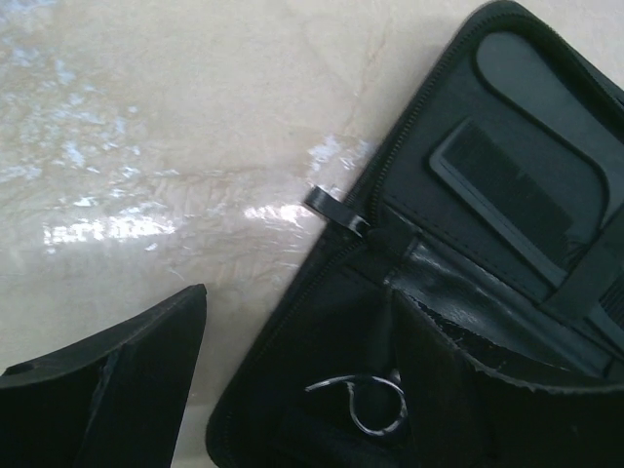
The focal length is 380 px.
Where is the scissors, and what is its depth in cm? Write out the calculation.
Pixel: (358, 379)
Edges: (354, 374), (358, 428)
Apparent span = √((358 − 354)² + (428 − 374)²) = 54 px
True span ≈ 2.2 cm
Distance from the camera = focal length × true span / apparent span = 380 × 2.2 / 54 = 15.5 cm
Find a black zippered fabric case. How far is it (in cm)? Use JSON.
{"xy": [460, 282], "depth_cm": 16.1}
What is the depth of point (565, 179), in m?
0.166
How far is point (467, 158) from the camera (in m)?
0.156
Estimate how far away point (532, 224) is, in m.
0.166
